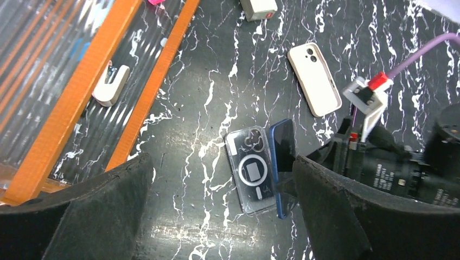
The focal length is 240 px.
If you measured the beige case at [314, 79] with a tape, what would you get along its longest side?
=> 153 millimetres
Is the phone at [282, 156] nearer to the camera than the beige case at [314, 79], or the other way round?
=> The phone
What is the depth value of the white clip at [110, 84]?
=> 330 millimetres
